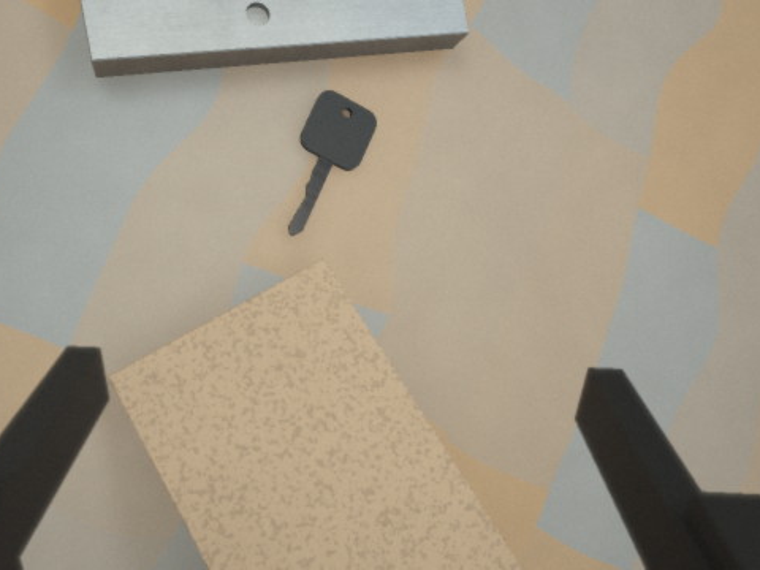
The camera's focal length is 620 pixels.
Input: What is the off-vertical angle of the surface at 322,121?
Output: around 90 deg
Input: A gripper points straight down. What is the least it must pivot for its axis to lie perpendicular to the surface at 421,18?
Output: around 0 deg
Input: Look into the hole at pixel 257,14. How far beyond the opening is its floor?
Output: around 0.4 centimeters
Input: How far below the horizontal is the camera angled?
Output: around 70 deg
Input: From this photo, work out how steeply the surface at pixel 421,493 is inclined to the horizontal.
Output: around 18 deg
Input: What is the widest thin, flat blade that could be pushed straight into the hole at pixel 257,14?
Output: around 0.9 centimeters
